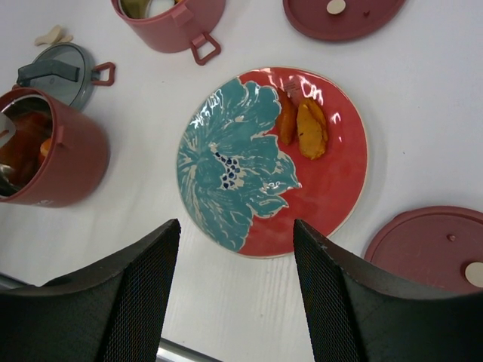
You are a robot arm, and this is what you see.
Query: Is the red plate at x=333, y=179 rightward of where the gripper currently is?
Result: yep
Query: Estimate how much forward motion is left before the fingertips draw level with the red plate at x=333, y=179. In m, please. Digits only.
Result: 0.117
